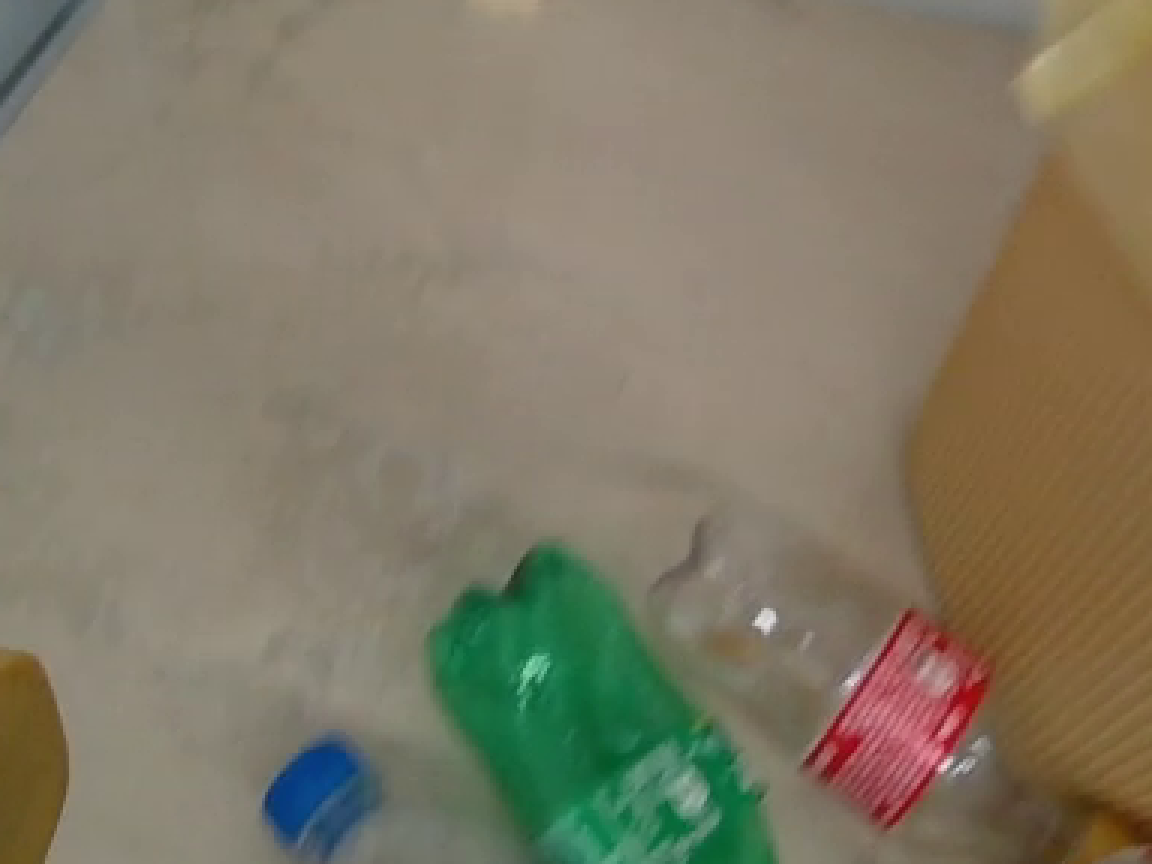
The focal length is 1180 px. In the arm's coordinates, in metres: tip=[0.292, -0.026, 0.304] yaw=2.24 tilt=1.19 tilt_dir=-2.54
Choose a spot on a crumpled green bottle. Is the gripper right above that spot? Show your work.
Crumpled green bottle: at (606, 754)
Where the gripper would land: below the picture
Error right in the picture ≈ 0.040 m
Error up in the picture ≈ 0.082 m
Picture right, in the arm's axes = (cos(yaw), sin(yaw)) = (cos(2.24), sin(2.24)) = (-0.620, 0.784)
Picture up, in the arm's axes = (-sin(yaw), cos(yaw)) = (-0.784, -0.620)
Move = error right * picture right + error up * picture up = 0.040 * (-0.620, 0.784) + 0.082 * (-0.784, -0.620) = (-0.089, -0.019) m
Target = tip + move = (0.292, -0.026) + (-0.089, -0.019) = (0.203, -0.045) m
Length of the move = sqrt((-0.089)^2 + (-0.019)^2) = 0.091 m
Lined up (within 0.02 m)? 0.091 >= 0.02, so no
